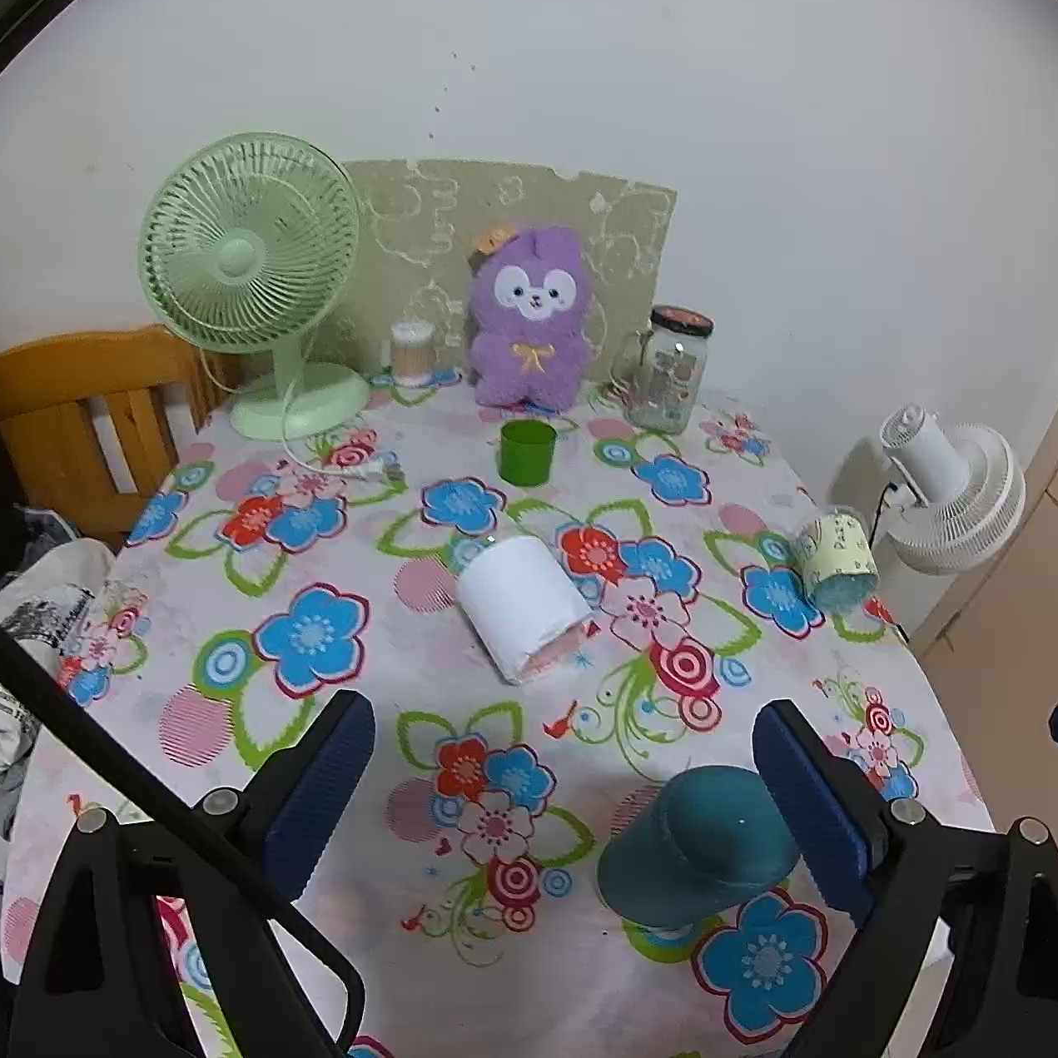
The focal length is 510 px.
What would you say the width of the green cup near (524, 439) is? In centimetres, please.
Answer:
4.8 cm
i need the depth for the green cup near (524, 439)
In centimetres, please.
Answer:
47.2 cm
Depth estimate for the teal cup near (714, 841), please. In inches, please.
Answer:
6.1 in
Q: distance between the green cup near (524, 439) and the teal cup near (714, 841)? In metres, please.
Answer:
0.391 m
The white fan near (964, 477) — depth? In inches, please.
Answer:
24.6 in
